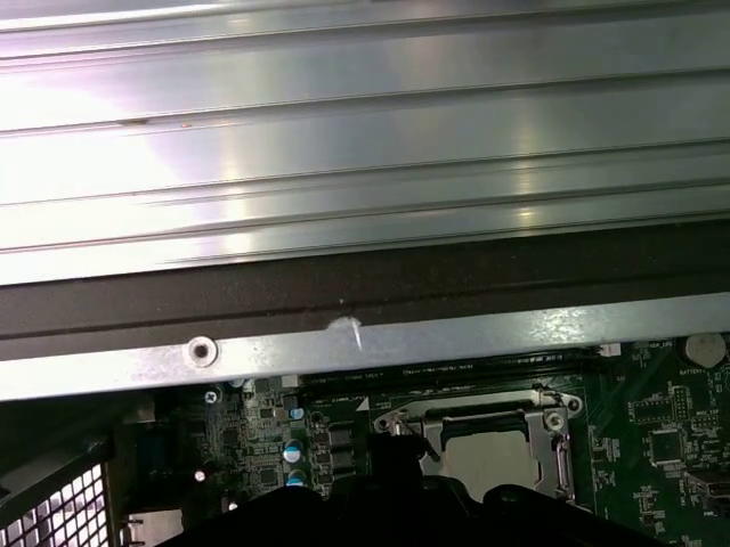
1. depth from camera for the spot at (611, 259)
Approximately 7.2 cm
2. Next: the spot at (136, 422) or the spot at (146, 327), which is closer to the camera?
The spot at (146, 327)
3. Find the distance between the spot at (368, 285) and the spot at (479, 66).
Approximately 22.3 cm
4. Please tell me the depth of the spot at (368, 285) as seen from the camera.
Approximately 7.1 cm
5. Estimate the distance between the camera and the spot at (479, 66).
Approximately 24.9 cm
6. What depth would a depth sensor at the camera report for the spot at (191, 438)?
Approximately 21.8 cm
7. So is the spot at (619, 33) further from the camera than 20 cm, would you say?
Yes
